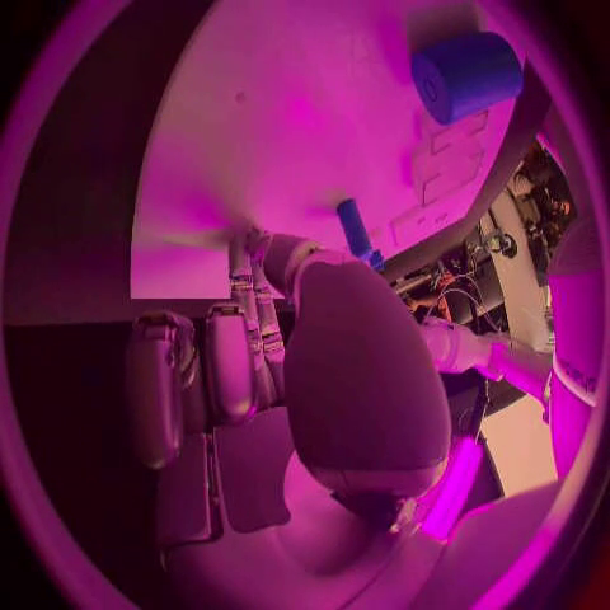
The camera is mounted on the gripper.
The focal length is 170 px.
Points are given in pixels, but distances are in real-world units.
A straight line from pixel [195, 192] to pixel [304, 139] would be 6.6 centimeters long.
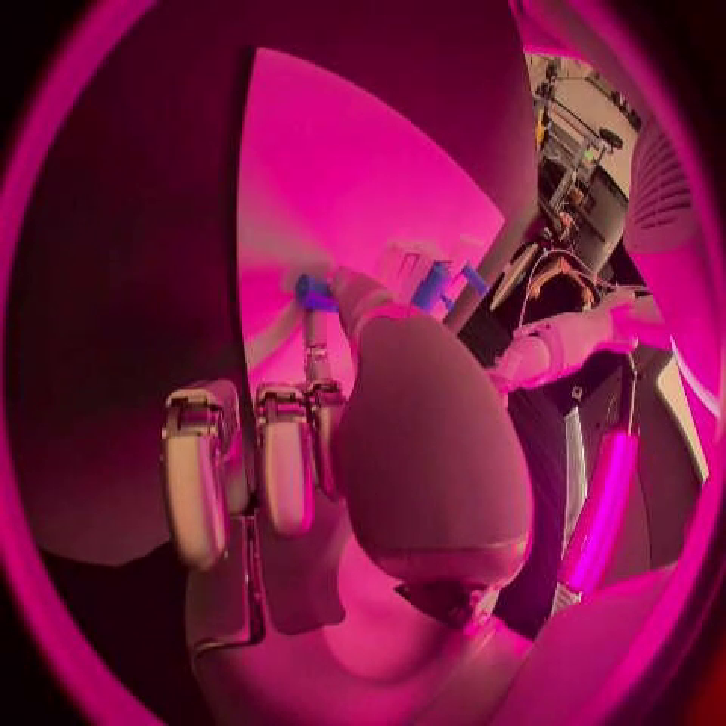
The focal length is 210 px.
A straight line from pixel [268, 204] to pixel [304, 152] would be 2.4 centimeters long.
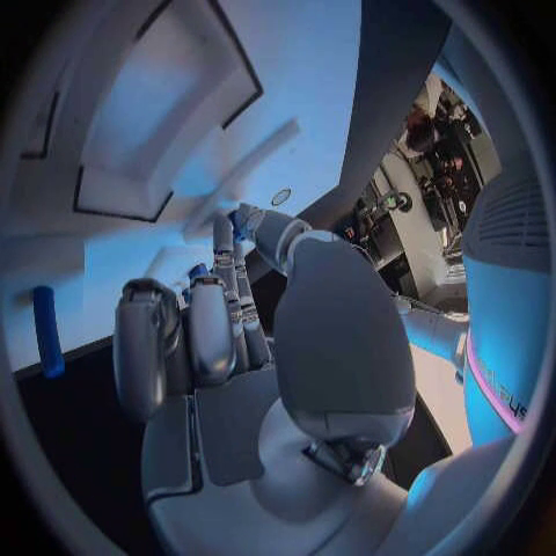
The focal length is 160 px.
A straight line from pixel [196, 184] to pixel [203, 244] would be 7.2 centimeters long.
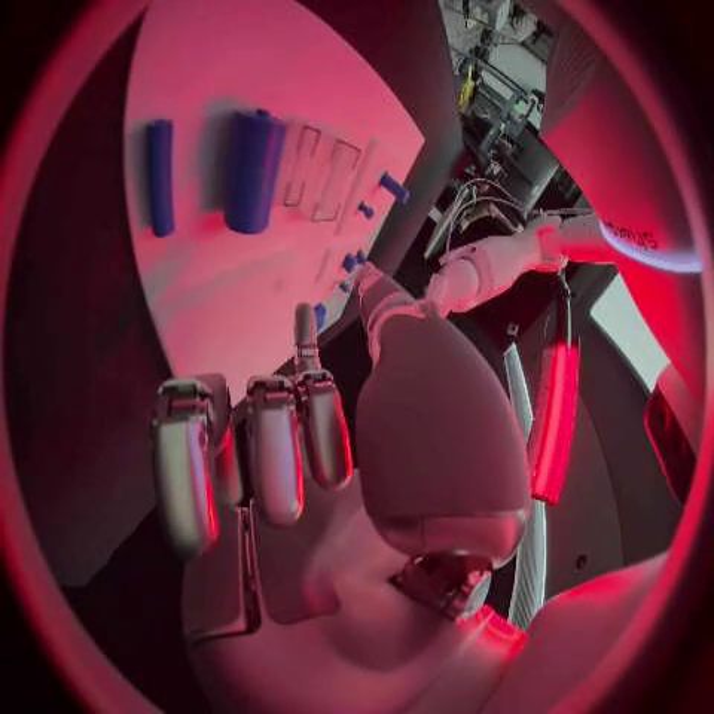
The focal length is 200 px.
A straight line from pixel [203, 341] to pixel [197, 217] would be 10.2 centimeters long.
